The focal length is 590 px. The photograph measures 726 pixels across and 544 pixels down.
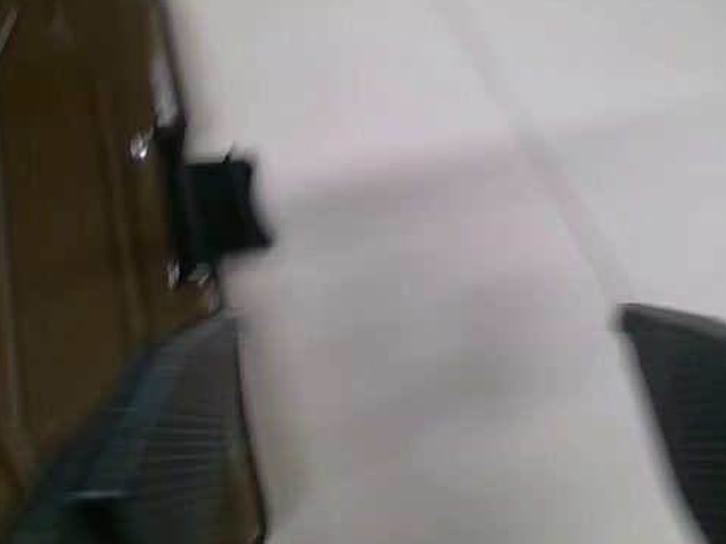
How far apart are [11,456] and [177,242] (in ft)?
0.227

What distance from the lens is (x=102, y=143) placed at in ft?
0.576

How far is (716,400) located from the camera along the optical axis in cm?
7.5

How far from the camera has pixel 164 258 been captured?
0.543ft

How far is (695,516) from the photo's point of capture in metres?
0.080

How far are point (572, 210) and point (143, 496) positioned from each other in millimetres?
196

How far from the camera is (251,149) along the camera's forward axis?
0.623ft

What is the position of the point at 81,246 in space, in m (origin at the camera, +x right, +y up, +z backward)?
(-0.077, 0.007, -0.160)

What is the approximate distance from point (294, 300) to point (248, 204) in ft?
0.111

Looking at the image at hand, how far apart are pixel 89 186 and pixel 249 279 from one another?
54 millimetres

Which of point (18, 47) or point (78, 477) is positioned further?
point (18, 47)

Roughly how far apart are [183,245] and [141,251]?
12mm

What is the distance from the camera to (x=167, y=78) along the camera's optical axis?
0.194 metres

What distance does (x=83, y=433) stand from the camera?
62 mm

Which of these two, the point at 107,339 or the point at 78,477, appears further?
the point at 107,339

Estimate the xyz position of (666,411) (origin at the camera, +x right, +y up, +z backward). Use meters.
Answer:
(0.045, -0.021, -0.088)

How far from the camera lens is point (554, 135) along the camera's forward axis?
9.43 inches

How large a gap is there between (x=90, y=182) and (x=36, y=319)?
4.4cm

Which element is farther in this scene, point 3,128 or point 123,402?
point 3,128

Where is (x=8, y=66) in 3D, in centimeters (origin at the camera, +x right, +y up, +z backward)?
(-10.8, 6.3, -17.7)

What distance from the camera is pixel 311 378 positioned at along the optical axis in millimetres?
162
